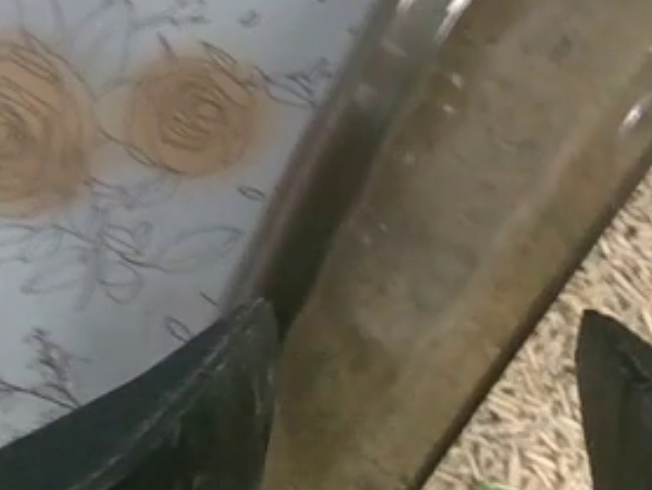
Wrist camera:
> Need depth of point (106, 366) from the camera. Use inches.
Around 9 in.
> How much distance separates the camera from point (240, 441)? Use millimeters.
I'd estimate 135 mm.
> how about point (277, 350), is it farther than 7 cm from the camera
yes
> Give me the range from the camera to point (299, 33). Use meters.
0.20 m.
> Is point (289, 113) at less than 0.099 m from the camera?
no
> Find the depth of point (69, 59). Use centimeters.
About 20 cm from the camera.
